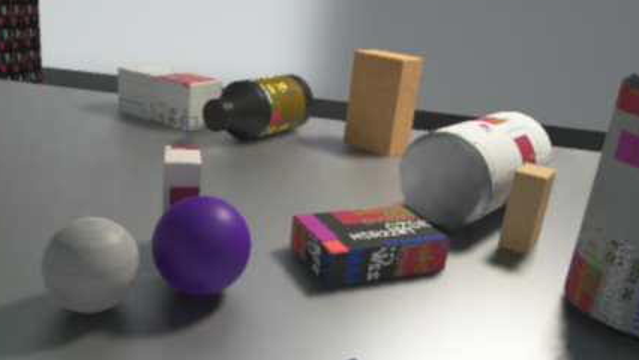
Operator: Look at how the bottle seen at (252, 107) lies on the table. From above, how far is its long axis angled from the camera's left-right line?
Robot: roughly 56°
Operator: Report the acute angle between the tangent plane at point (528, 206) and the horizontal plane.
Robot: roughly 90°
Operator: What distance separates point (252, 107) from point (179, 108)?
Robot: roughly 8.5 cm
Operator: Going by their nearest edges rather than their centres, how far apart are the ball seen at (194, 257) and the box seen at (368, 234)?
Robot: roughly 4.0 cm
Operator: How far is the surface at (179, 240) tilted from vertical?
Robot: roughly 27°
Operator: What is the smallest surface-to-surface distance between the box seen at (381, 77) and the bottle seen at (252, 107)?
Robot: roughly 4.1 cm
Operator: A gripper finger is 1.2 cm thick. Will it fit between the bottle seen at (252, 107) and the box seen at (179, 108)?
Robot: yes
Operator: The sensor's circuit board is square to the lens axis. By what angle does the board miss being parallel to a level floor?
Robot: roughly 71°
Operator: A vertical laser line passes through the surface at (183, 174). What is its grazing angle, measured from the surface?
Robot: roughly 0°
